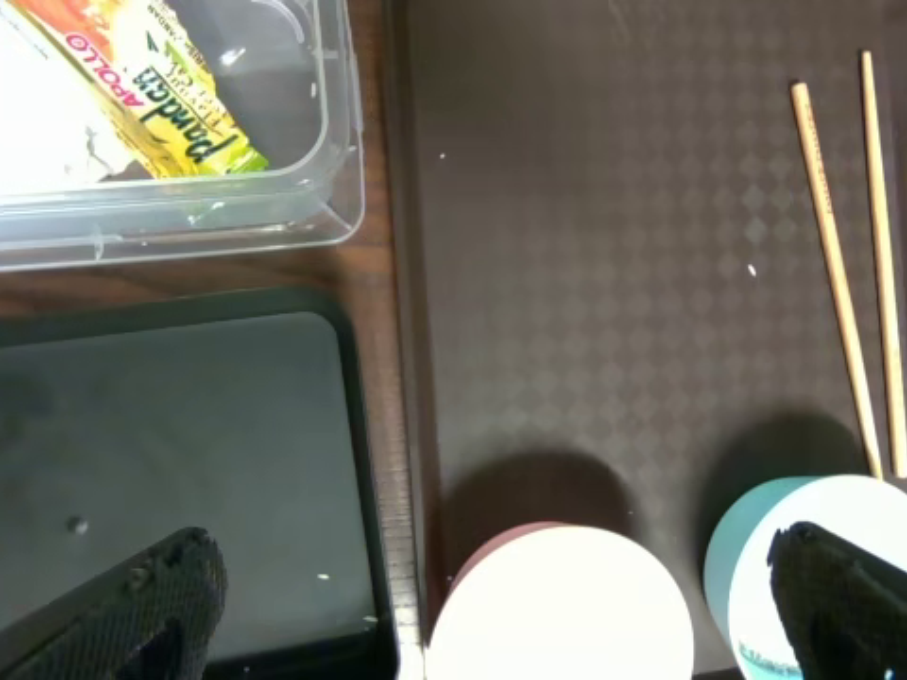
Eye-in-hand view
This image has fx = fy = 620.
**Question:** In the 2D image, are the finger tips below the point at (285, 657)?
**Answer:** No.

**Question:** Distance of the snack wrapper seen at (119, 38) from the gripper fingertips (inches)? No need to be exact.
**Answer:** The distance separating the snack wrapper seen at (119, 38) from the fingertips is 10 in.

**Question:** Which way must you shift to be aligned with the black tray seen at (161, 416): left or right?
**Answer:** Measured against the claw, the black tray seen at (161, 416) lies left.

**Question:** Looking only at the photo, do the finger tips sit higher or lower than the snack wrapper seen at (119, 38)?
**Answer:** The finger tips are lower in the photo.

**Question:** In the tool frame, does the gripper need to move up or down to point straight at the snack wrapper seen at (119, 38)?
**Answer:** To aim directly at the snack wrapper seen at (119, 38), the end effector must shift, in its own frame, up.

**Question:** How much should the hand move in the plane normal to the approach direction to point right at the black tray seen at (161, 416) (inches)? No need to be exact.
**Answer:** To line the gripper up with the black tray seen at (161, 416) in its own frame, it should move 6 in left and 3 in down.

